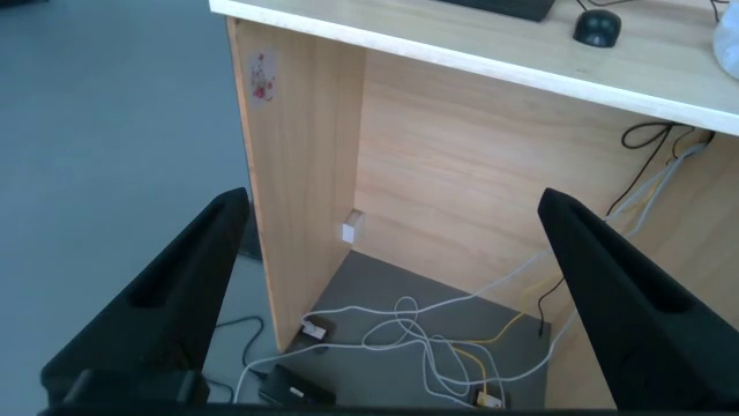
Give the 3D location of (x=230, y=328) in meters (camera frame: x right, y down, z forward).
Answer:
(-0.442, 0.373, 1.208)

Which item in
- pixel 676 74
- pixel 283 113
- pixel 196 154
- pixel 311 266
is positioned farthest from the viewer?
pixel 196 154

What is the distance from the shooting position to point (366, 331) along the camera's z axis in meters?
1.236

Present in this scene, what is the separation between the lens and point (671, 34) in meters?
0.533

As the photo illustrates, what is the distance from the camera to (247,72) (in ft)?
1.761

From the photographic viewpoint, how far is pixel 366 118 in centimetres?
104.5

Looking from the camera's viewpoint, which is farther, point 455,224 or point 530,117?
point 455,224

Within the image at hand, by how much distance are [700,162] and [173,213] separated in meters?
1.630

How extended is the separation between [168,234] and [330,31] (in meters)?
1.296

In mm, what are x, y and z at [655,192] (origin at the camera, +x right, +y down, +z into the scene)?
(648, -44, 850)

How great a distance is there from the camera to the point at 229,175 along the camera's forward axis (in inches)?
63.43

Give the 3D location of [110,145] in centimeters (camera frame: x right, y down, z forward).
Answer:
(-118.2, -30.6, 172.3)

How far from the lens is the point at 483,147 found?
97.9 cm

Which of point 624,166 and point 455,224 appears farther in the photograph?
point 455,224

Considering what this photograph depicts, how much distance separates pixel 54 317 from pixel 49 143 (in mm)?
928

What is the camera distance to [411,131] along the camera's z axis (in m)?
1.020

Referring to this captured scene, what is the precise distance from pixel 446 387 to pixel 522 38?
3.232 feet

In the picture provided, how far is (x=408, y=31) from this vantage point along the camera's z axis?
408mm

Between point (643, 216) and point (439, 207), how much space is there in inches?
20.00

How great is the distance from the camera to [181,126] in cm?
177.2

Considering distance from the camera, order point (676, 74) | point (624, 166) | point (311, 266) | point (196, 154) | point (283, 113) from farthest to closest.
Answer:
point (196, 154), point (311, 266), point (624, 166), point (283, 113), point (676, 74)

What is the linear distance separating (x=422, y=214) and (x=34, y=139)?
180.7cm

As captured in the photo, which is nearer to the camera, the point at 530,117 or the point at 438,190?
the point at 530,117
